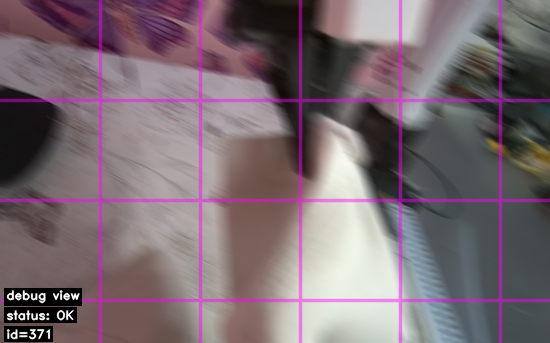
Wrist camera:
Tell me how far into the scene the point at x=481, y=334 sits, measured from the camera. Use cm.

45.2 cm

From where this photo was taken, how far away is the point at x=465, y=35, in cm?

39.8 cm

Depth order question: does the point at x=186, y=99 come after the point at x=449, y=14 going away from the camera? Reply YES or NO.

YES

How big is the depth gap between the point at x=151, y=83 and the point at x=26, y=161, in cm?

19.7 cm

